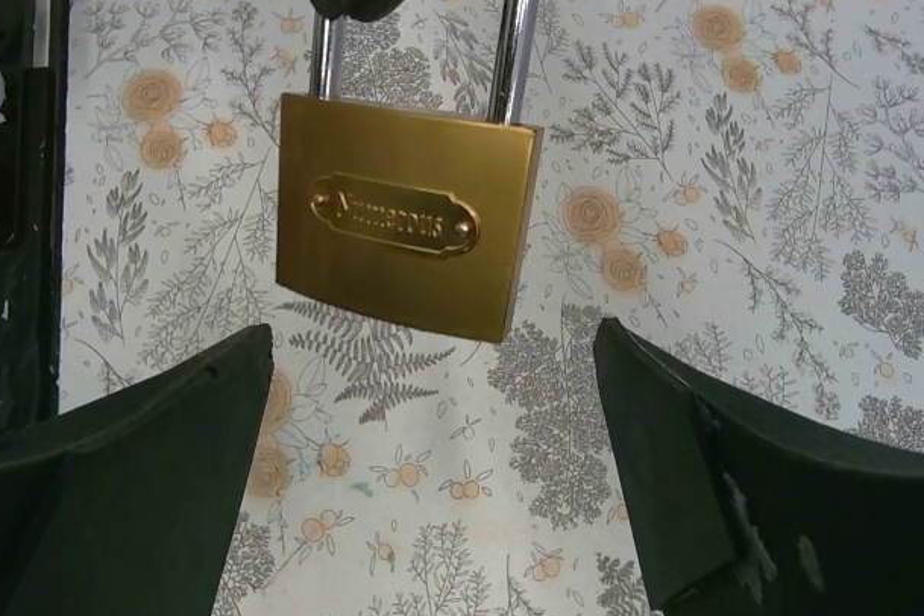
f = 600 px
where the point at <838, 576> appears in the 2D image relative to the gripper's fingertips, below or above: below
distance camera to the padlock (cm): 11.8
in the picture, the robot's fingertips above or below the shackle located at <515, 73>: below
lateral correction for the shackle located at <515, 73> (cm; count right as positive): 1.5
